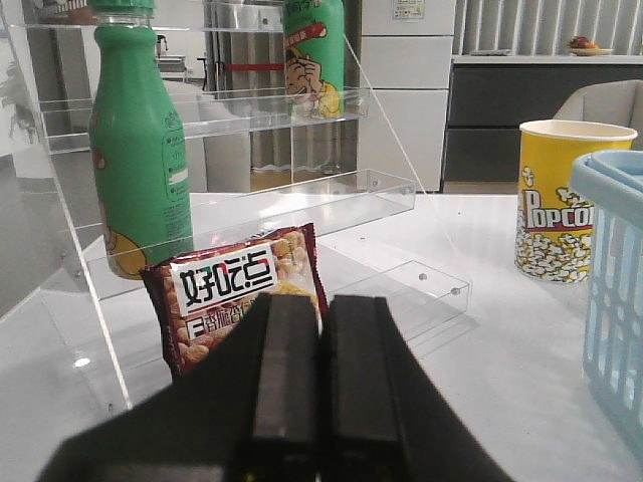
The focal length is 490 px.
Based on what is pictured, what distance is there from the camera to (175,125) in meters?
0.359

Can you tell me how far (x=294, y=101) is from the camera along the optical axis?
1.654 feet

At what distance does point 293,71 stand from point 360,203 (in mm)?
158

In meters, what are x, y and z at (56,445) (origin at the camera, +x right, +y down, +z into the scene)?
(-0.189, 0.161, 0.353)

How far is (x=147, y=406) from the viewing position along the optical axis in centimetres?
7.2

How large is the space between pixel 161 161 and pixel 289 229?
4.47 inches

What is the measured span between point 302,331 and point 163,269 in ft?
0.852

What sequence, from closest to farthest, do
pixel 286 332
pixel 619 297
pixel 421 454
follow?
pixel 421 454
pixel 286 332
pixel 619 297

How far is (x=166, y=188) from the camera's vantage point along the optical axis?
36.1 cm

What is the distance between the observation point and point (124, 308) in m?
0.534

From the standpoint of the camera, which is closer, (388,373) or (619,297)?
(388,373)

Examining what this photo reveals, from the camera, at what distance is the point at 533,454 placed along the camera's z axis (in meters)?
0.344

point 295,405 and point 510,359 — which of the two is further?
point 510,359

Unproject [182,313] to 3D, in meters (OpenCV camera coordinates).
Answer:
(-0.096, 0.065, 0.340)

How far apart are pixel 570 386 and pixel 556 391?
17 mm

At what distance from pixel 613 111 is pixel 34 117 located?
1695mm

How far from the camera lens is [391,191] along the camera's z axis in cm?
52.9

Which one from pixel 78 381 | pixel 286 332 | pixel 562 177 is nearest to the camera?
pixel 286 332

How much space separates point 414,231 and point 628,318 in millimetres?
423

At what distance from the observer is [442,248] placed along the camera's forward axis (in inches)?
27.17

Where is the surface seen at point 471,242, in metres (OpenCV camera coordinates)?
(0.216, 0.034, 0.713)

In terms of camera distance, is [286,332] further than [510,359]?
No

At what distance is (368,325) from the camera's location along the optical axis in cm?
10.1
